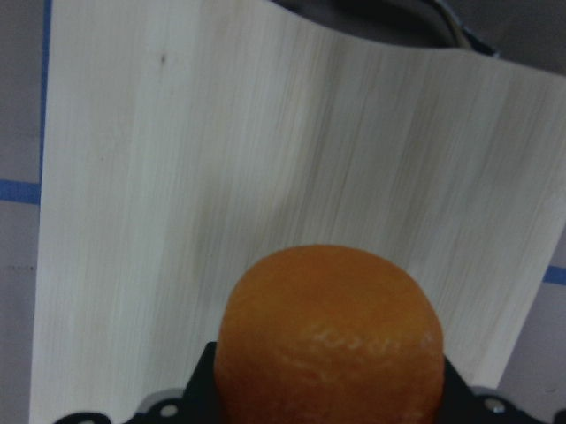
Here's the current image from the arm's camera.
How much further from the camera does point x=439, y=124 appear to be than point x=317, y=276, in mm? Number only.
44
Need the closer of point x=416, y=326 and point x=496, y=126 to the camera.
point x=416, y=326
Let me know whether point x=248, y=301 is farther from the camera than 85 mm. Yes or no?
Yes.
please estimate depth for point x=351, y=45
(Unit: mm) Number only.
173
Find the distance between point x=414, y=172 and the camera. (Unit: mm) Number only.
186
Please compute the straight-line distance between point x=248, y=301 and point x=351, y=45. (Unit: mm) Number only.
114
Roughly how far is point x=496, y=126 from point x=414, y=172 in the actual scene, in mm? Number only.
42
